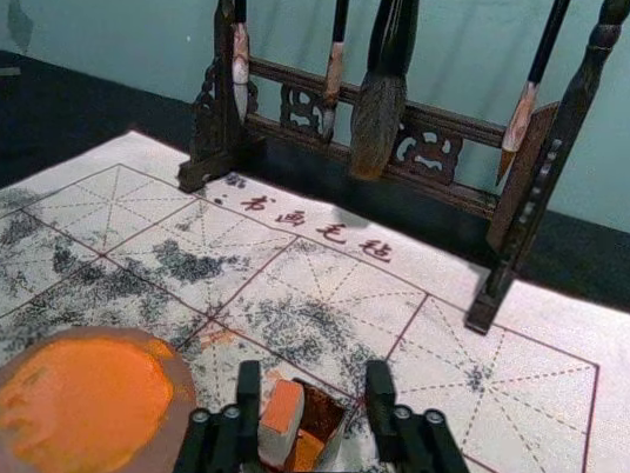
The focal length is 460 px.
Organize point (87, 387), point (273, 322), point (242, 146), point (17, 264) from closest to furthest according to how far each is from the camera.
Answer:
point (87, 387), point (273, 322), point (17, 264), point (242, 146)

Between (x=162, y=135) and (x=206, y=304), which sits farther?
(x=162, y=135)

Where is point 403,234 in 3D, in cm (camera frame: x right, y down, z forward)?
(6.7, -0.1, 35.7)

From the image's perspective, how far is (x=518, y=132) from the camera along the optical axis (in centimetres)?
25.5

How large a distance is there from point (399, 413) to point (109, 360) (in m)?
0.151

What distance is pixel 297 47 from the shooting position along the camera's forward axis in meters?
0.454

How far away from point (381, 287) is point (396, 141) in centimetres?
9.8

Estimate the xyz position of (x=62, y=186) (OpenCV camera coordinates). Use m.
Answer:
(-0.213, -0.042, 0.379)

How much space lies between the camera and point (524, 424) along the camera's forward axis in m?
0.233

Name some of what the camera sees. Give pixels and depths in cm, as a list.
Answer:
- block (281,404): 15.3 cm

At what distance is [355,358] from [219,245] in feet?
0.436

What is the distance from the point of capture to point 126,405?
206mm

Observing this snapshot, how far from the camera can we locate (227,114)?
379 millimetres

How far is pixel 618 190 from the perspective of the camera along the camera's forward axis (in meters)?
0.376

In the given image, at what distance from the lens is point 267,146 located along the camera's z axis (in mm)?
454

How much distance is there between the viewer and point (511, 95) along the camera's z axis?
38.0 cm

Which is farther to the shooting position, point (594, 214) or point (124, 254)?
point (594, 214)

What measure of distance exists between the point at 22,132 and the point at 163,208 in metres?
0.216
